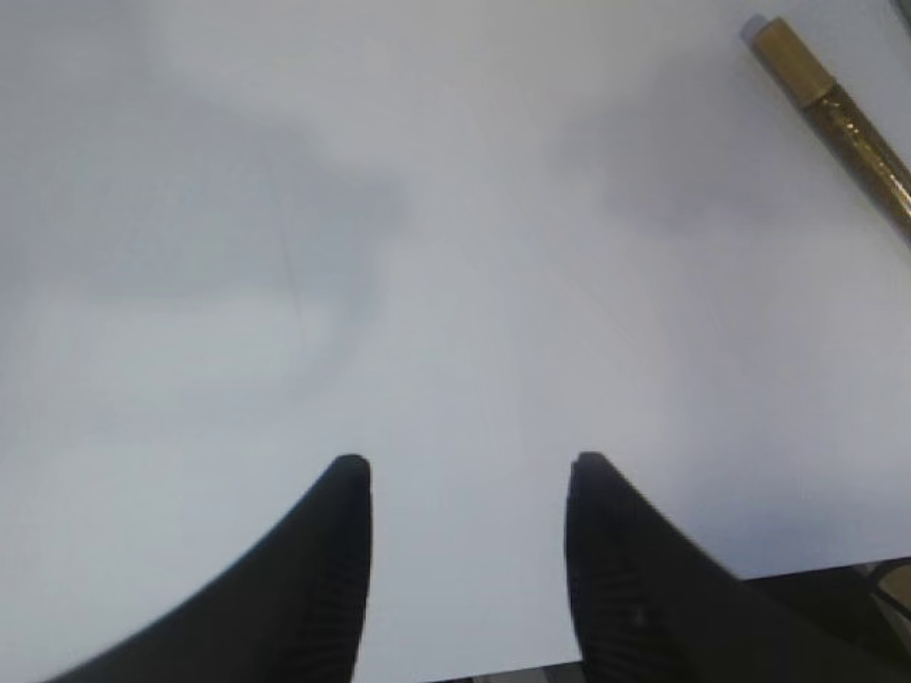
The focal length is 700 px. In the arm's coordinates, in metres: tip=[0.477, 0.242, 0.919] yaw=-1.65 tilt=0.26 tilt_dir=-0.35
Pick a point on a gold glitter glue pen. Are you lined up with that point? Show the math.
Gold glitter glue pen: at (830, 110)
Spot straight below the gripper: (436, 359)
Error right in the picture ≈ 0.136 m
Error up in the picture ≈ 0.091 m
Picture right, in the arm's axes = (cos(yaw), sin(yaw)) = (cos(-1.65), sin(-1.65)) = (-0.079, -0.997)
Picture up, in the arm's axes = (-sin(yaw), cos(yaw)) = (0.997, -0.079)
Move = error right · picture right + error up · picture up = 0.136 · (-0.079, -0.997) + 0.091 · (0.997, -0.079) = (0.080, -0.143) m
Target = tip + move = (0.477, 0.242) + (0.080, -0.143) = (0.557, 0.099) m
Length of the move = √(0.080² + (-0.143)²) = 0.164 m
Lined up (within 0.02 m)? 0.164 ≥ 0.02, so no
